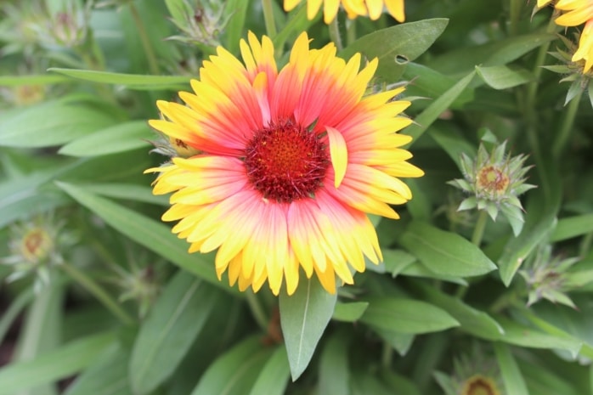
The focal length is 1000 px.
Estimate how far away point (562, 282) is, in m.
0.311
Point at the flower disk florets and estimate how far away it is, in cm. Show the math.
Position in the image: (285, 162)
Endpoints: (245, 154), (325, 170)
Apparent size = √((325 − 245)² + (170 − 154)²) = 82 px
Actual size ≈ 2.4 cm
Distance = focal length × actual size / apparent size = 1000 × 2.4 / 82 = 29.3 cm
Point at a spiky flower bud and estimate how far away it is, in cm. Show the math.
Position in the image: (494, 183)
Endpoints: (465, 154), (522, 228)
Apparent size = √((522 − 465)² + (228 − 154)²) = 93 px
Actual size ≈ 2.7 cm
Distance = focal length × actual size / apparent size = 1000 × 2.7 / 93 = 29.0 cm
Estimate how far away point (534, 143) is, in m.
0.350
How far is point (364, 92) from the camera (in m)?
0.271
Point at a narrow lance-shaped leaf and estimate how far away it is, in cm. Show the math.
Position in the image: (146, 233)
Endpoints: (56, 182), (236, 290)
Apparent size = √((236 − 56)² + (290 − 182)²) = 210 px
Actual size ≈ 6.7 cm
Distance = focal length × actual size / apparent size = 1000 × 6.7 / 210 = 31.9 cm
